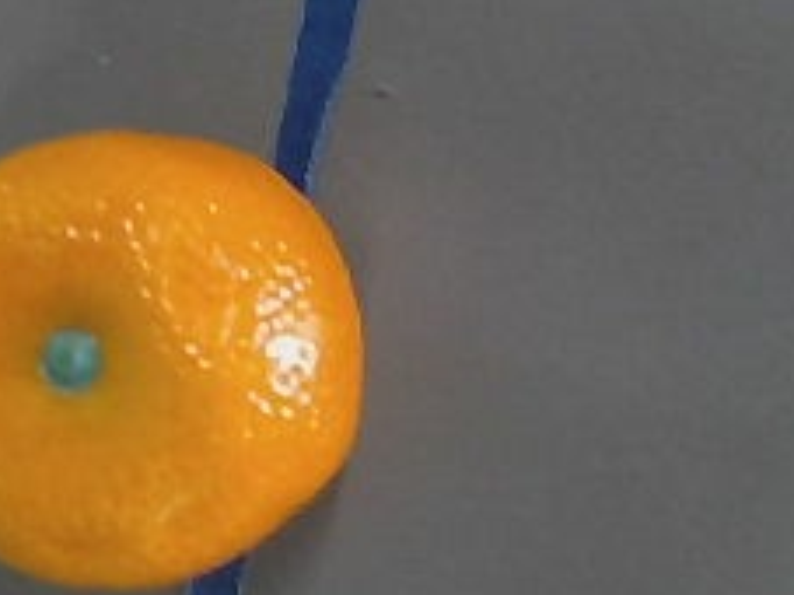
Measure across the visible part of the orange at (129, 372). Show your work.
Physical size ≈ 6.9 cm
Endpoints: (129, 134), (129, 586)
Size in pixels = 586 - 134 = 452 px
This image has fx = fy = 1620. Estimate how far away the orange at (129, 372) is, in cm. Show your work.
Distance = focal length · physical size / size in pixels = 1620 · 6.9 / 452 = 24.7 cm
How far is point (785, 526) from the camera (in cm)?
28.1
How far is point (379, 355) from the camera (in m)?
0.289
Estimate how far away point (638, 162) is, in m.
0.284
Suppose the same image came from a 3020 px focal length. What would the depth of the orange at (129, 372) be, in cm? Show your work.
Distance = focal length · physical size / size in pixels = 3020 · 6.9 / 452 = 46.1 cm
